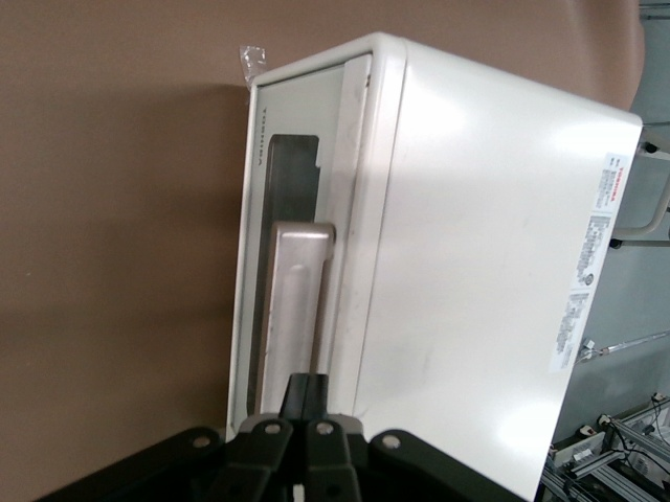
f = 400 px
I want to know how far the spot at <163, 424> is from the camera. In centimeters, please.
It's roughly 37.0 centimeters from the lens.
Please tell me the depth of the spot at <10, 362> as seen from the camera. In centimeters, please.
Depth: 29.9 centimeters.
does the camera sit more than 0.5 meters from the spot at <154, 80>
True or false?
false
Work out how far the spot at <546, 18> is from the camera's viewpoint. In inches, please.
The camera is 18.5 inches from the spot at <546, 18>.
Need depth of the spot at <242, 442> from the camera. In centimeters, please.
Estimated at 10.1 centimeters.
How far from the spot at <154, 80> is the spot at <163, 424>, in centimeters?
They're about 29.8 centimeters apart.
